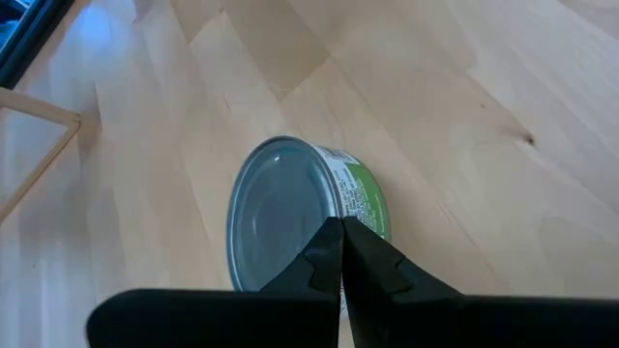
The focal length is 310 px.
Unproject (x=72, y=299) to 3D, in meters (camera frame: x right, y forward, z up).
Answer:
(-0.221, 0.285, -0.113)

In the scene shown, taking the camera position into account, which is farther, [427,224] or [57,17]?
[57,17]

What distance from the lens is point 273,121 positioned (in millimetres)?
209

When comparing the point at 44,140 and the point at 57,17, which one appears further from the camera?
the point at 57,17

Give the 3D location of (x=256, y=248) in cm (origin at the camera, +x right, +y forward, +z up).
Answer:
(-2.4, 13.5, -3.1)

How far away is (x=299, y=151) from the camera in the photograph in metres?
0.130

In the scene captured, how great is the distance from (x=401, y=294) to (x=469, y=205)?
0.095m

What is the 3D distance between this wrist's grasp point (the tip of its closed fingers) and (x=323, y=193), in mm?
17

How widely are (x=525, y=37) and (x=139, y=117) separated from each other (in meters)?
0.305

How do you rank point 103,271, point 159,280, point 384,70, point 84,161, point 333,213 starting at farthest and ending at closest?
point 84,161, point 103,271, point 159,280, point 384,70, point 333,213

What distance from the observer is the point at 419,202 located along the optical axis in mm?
149

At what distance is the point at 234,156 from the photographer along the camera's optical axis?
22.0cm

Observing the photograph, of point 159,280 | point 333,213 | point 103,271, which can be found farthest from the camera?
point 103,271

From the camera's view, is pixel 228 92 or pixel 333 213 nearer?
pixel 333 213

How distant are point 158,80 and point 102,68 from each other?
12.9cm

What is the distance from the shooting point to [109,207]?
0.944ft

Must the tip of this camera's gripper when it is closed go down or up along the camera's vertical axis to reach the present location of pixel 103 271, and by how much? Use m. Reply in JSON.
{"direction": "down", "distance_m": 0.063}

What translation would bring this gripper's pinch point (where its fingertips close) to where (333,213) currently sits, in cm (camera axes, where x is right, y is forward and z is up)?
(-0.3, 0.4, 0.6)

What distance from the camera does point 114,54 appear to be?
35.6 cm

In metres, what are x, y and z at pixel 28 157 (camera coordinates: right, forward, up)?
(-0.382, 0.416, 0.027)

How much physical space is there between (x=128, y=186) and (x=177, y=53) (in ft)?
0.426

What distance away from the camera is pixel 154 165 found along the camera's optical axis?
10.52 inches

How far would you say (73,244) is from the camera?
306 mm

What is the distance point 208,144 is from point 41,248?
263 mm

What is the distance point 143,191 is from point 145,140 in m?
0.049

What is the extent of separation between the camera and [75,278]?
0.950 feet

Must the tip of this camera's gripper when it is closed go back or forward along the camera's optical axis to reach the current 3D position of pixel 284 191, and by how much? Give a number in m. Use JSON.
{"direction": "forward", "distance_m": 0.022}
